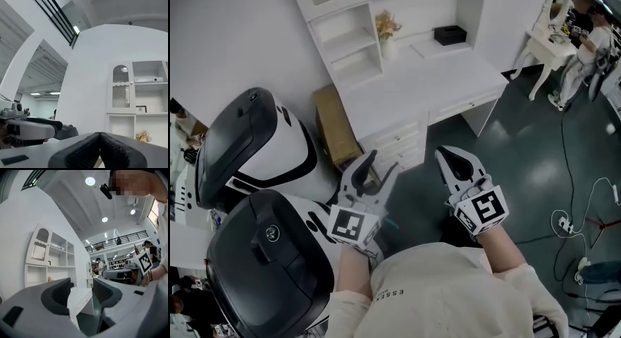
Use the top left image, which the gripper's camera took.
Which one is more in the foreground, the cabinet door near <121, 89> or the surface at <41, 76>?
Should be the cabinet door near <121, 89>.
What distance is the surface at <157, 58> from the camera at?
I'd estimate 93.6 cm.
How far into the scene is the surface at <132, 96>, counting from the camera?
The camera is 70.1 cm from the surface at <132, 96>.
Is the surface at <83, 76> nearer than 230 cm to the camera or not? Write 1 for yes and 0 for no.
1
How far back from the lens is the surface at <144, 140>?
The surface at <144, 140> sits about 54.7 cm away.
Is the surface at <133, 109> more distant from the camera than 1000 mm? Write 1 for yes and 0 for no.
0
